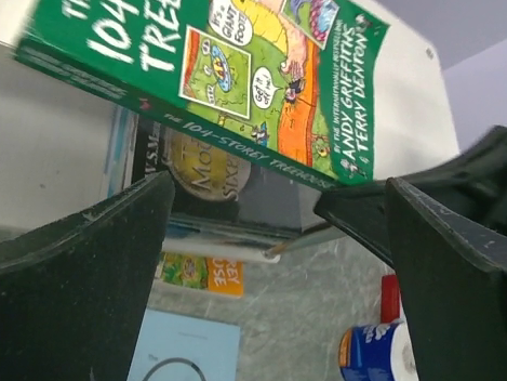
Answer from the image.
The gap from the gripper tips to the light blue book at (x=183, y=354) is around 446 mm.
